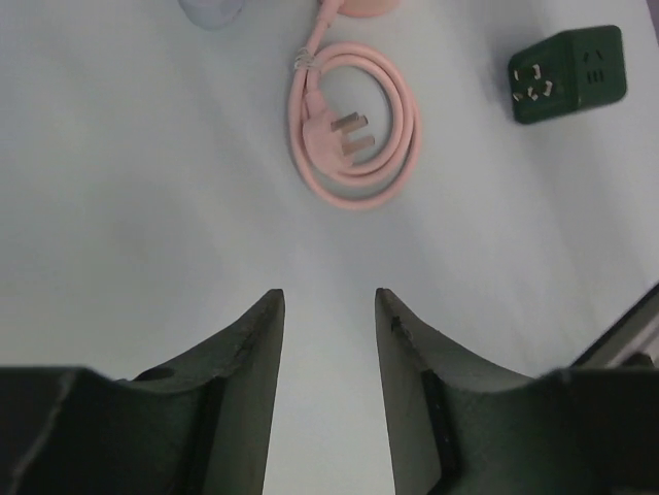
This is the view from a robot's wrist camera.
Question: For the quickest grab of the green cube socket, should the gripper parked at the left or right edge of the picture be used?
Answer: right

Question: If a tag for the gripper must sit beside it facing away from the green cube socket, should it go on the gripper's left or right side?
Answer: left

